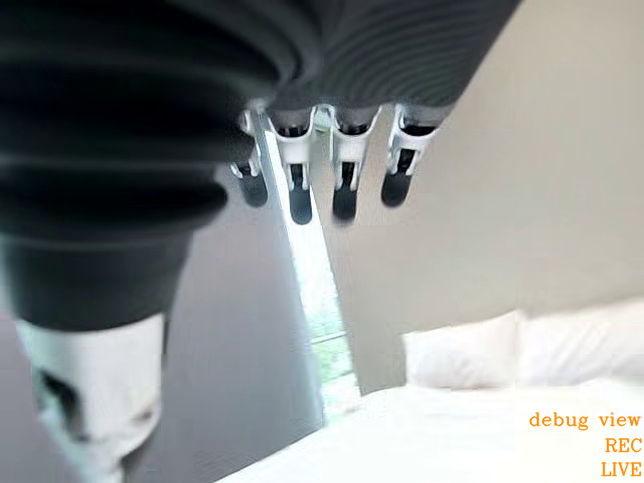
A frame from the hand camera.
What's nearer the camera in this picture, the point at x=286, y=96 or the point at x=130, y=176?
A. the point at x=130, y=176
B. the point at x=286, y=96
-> A. the point at x=130, y=176
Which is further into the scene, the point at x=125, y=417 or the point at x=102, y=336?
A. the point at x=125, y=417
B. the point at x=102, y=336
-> A. the point at x=125, y=417
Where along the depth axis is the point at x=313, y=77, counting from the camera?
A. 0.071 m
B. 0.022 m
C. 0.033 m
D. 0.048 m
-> A. 0.071 m
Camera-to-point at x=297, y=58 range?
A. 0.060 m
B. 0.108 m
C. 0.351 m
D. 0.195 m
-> A. 0.060 m
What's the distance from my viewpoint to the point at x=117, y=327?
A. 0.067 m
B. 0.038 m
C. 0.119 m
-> A. 0.067 m
